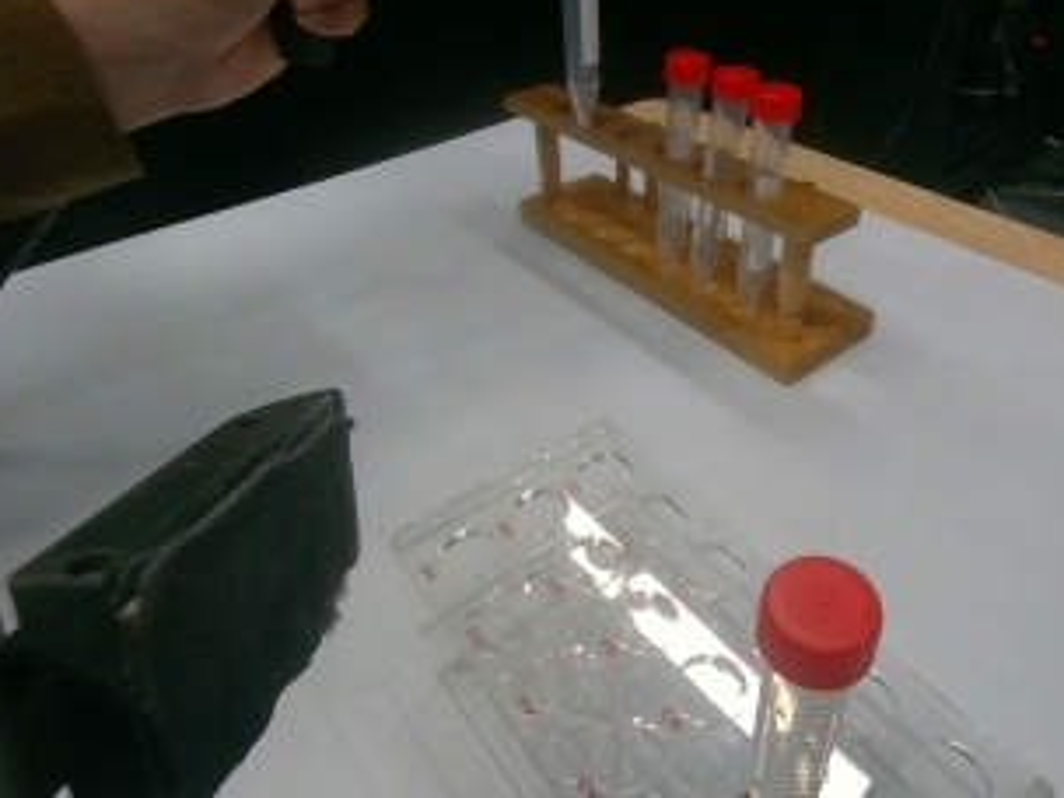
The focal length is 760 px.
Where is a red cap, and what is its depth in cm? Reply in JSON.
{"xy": [820, 621], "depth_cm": 12.8}
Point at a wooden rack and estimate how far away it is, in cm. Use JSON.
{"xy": [593, 215], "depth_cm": 49.1}
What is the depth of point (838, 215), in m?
0.33
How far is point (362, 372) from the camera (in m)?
0.39
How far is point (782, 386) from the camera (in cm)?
37.5
